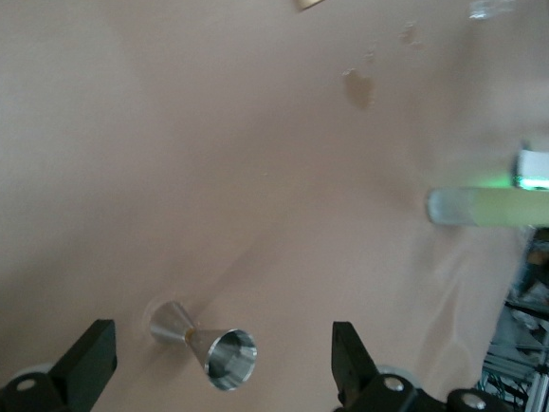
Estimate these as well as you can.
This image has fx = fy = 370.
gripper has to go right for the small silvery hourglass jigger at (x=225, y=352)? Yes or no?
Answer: no
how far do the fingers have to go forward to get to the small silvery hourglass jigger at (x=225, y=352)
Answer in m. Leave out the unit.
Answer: 0.167
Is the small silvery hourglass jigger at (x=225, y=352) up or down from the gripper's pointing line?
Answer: down
